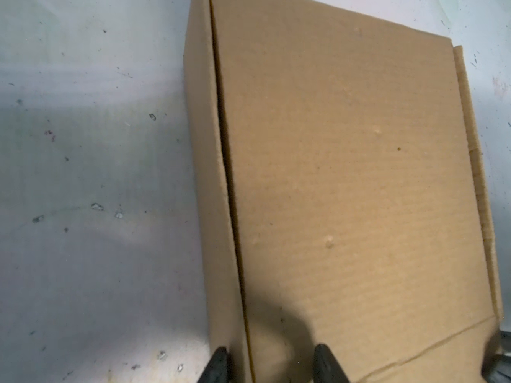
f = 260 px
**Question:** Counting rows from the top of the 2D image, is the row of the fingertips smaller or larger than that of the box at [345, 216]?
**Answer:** larger

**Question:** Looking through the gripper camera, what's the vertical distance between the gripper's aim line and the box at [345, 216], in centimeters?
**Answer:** up 3.6 centimetres

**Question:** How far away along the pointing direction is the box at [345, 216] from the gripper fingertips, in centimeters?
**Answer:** 3.4 centimetres

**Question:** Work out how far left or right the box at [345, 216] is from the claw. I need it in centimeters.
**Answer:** right 3.3 centimetres

